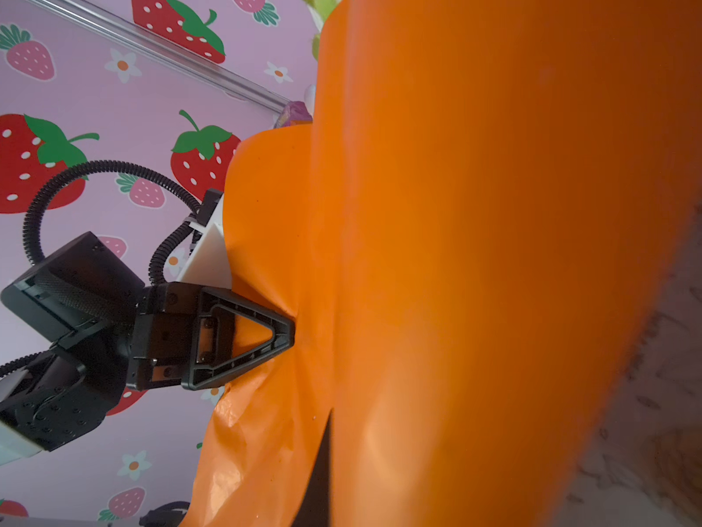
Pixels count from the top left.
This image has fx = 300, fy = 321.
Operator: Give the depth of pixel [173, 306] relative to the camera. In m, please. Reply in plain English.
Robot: Relative to the camera, pixel [173, 306] sits at a depth of 0.198 m.
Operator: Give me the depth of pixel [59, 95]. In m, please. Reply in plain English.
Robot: Pixel [59, 95] appears at a camera distance of 0.566 m.
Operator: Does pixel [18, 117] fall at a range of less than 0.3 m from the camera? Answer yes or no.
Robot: No.
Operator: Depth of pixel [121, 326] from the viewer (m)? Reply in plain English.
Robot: The camera sees pixel [121, 326] at a depth of 0.245 m.
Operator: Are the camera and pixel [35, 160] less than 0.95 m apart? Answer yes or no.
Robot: Yes.
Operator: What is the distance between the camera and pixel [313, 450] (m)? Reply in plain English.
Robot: By my estimate, pixel [313, 450] is 0.121 m from the camera.
